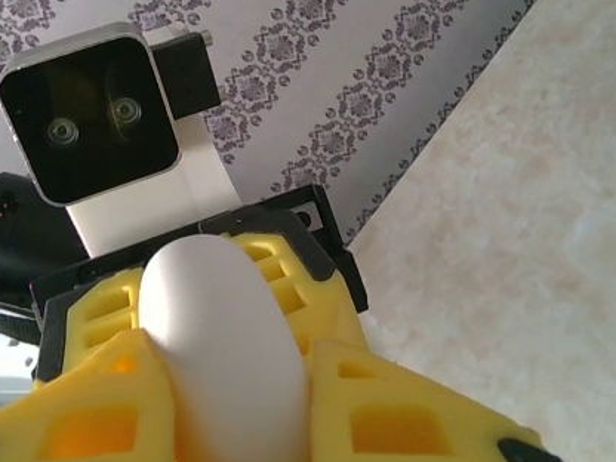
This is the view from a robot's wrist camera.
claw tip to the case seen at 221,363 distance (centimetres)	1.8
